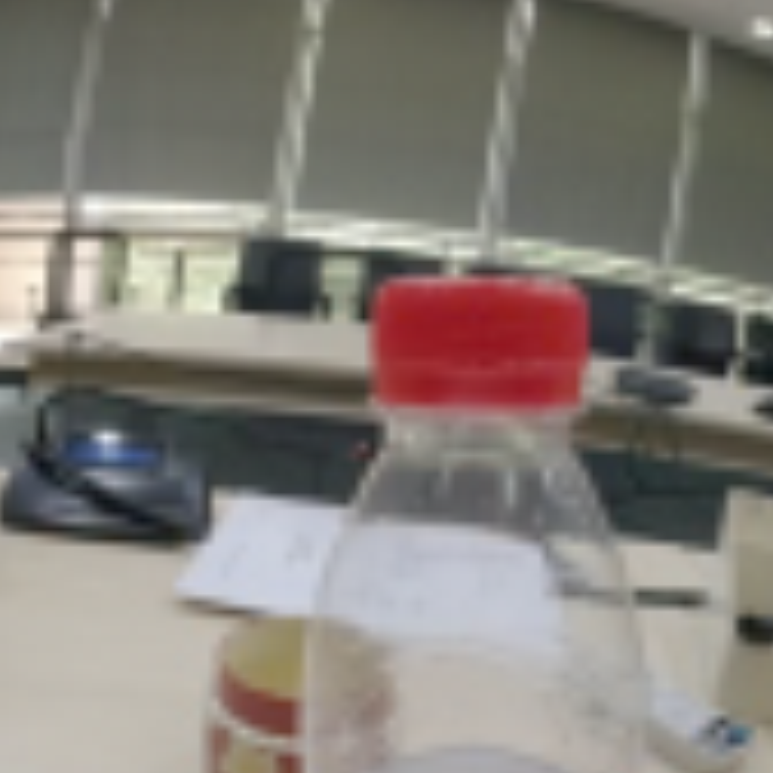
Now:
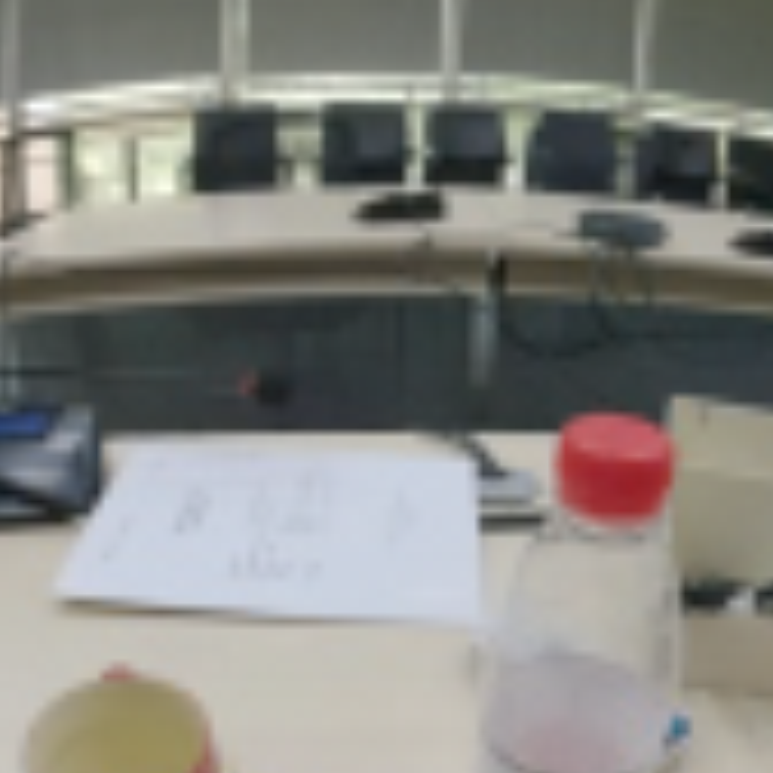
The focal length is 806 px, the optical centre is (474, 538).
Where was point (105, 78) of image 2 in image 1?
[161, 188]
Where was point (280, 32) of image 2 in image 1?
[333, 170]
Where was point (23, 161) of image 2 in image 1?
[72, 258]
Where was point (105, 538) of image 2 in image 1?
[220, 558]
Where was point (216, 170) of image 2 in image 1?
[263, 294]
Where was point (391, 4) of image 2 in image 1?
[440, 156]
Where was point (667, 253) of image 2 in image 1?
[694, 411]
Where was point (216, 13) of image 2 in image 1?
[274, 141]
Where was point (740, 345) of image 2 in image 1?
hidden
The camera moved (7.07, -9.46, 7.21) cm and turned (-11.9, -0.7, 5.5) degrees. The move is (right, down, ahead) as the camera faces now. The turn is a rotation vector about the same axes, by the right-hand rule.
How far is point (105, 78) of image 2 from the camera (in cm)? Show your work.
Same point in image 1: (161, 188)
Lens distortion: too large to triangulate
Estimated depth ≈ 379.4 cm
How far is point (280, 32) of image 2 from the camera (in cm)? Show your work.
Same point in image 1: (333, 170)
Lens distortion: too large to triangulate
Estimated depth ≈ 399.1 cm
